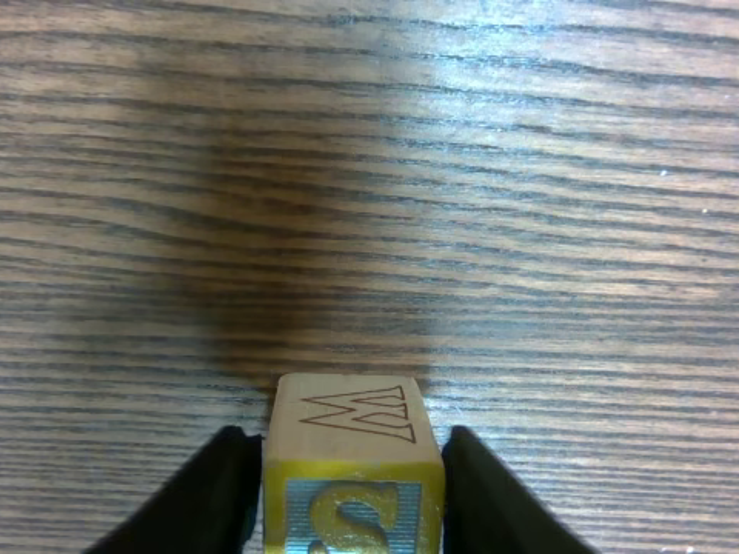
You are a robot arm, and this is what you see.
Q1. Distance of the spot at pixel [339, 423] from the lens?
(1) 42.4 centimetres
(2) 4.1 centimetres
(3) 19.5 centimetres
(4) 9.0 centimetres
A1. 4

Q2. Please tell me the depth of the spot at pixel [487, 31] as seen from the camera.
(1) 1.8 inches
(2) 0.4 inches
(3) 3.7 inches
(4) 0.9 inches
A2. 3

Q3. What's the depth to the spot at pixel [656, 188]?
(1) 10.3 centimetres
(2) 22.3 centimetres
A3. 1

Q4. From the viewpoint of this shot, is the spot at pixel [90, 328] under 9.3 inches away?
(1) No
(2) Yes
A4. 2

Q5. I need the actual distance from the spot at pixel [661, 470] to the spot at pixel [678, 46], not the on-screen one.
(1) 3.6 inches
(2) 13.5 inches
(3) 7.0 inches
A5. 1

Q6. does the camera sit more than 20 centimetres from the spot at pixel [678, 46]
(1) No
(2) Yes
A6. 1

